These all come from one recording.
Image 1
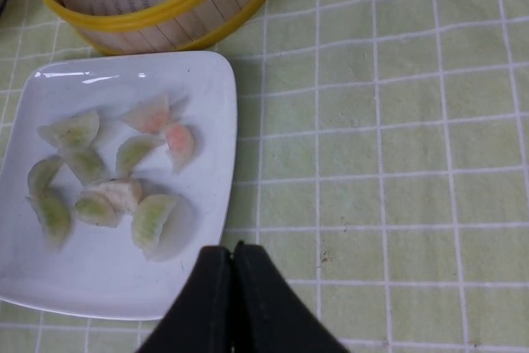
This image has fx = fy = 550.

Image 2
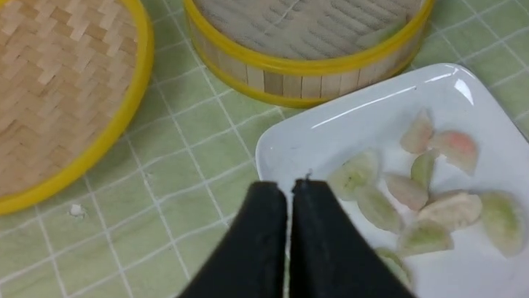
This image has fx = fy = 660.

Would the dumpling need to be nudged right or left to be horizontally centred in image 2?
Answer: left
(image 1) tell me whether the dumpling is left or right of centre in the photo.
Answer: left
